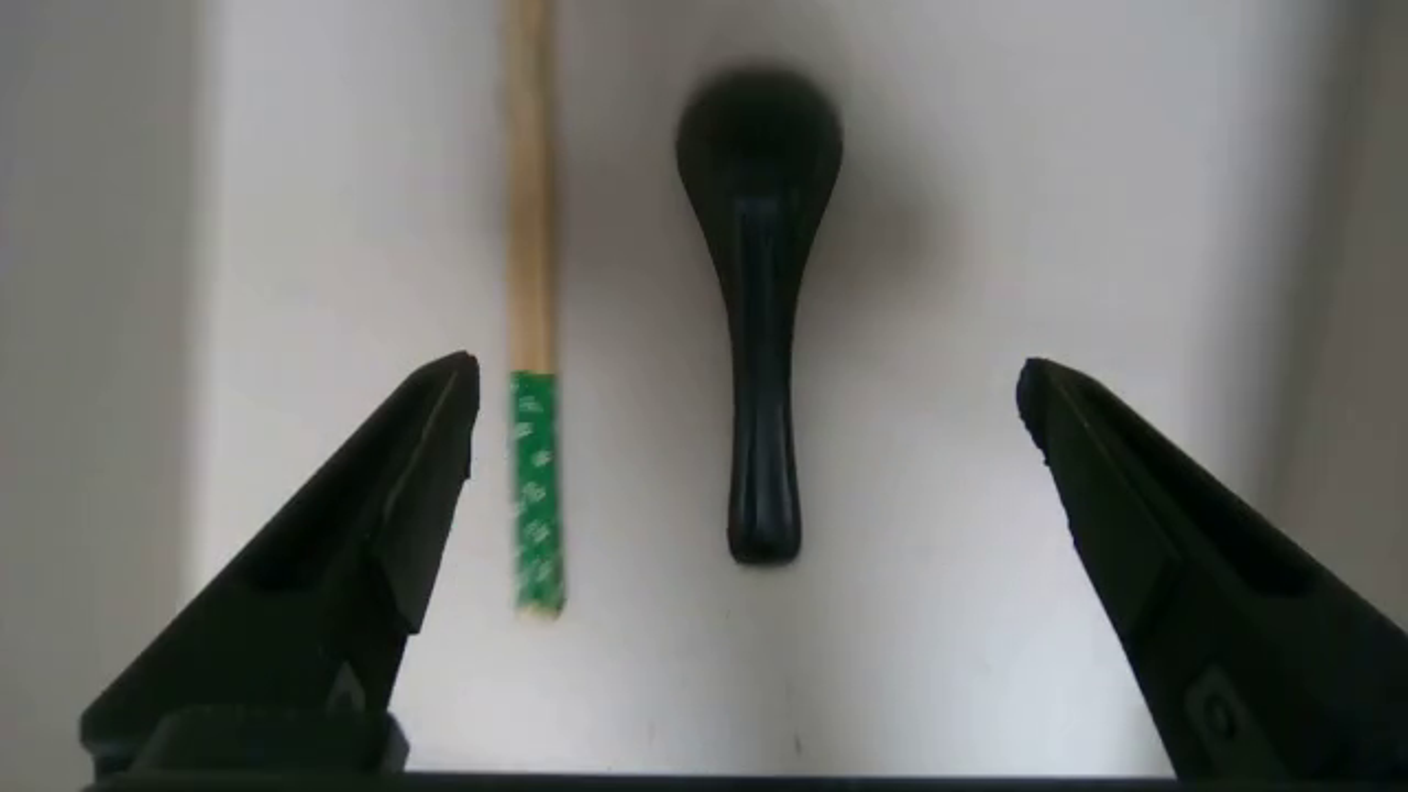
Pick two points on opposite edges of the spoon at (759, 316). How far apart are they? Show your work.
True size: about 14.9 cm
Opposite edges: (759, 67), (759, 564)
Size in pixels = 564 - 67 = 497 px
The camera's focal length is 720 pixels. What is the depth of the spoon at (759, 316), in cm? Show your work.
Distance from the camera = focal length * true size / size in pixels = 720 * 14.9 / 497 = 21.6 cm
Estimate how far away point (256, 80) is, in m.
0.223
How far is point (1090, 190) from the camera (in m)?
0.207
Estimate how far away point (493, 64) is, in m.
0.220
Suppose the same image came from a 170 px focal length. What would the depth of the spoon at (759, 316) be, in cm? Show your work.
Distance from the camera = focal length * true size / size in pixels = 170 * 14.9 / 497 = 5.1 cm
